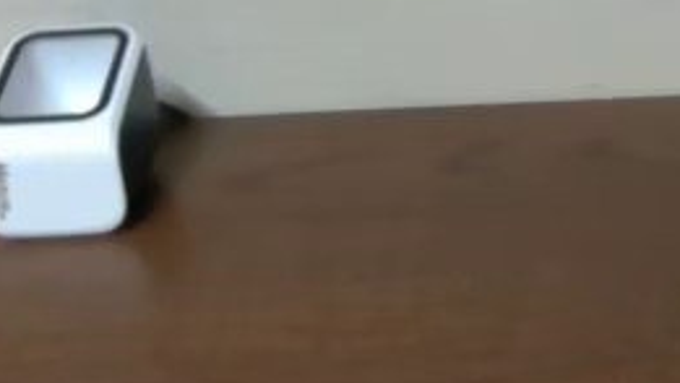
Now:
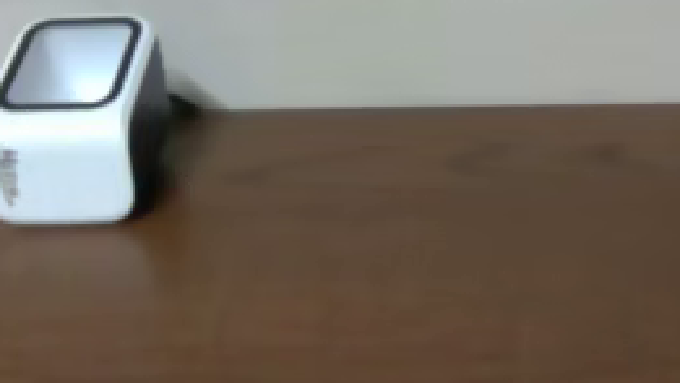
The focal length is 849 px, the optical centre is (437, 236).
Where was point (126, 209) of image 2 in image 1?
[118, 219]
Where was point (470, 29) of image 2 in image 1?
[457, 29]
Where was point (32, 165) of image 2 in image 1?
[23, 178]
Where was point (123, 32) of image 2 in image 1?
[111, 42]
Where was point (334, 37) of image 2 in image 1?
[322, 41]
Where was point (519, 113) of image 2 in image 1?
[510, 110]
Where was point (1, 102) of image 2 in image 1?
out of view
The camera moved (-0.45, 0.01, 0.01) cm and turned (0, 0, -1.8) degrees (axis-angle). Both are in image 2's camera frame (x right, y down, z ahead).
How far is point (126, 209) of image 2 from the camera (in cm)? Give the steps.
Match in image 1: (118, 219)
Lens distortion: small
Corrected for the turn = (118, 219) rotated by (0, 0, 1.8) degrees = (119, 209)
Shift in x = 119 - 126 = -7 px, too small to triangulate
Depth ≈ 46.6 cm
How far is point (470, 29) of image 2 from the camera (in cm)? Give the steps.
Match in image 1: (457, 29)
Lens distortion: small
Corrected for the turn = (457, 29) rotated by (0, 0, 1.8) degrees = (463, 30)
Shift in x = 463 - 470 = -7 px, too small to triangulate
Depth ≈ 57.1 cm
